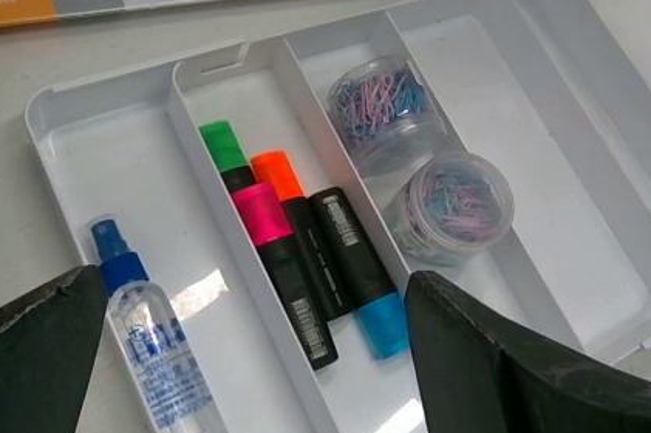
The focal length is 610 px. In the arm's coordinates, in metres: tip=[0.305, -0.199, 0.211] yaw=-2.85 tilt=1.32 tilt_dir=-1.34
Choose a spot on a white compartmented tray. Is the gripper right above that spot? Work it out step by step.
White compartmented tray: at (628, 243)
Where the gripper would land: (176, 386)
Gap right in the image ~ 0.305 m
Gap up in the image ~ 0.112 m
Image right, in the arm's axes = (cos(yaw), sin(yaw)) = (cos(-2.85), sin(-2.85)) = (-0.958, -0.287)
Image up, in the arm's axes = (-sin(yaw), cos(yaw)) = (0.287, -0.958)
Move = gap right * image right + gap up * image up = 0.305 * (-0.958, -0.287) + 0.112 * (0.287, -0.958) = (-0.260, -0.195) m
Target = tip + move = (0.305, -0.199) + (-0.260, -0.195) = (0.045, -0.394) m
Length of the move = sqrt((-0.260)**2 + (-0.195)**2) = 0.325 m
Lined up (within 0.02 m)? 0.325 >= 0.02, so no
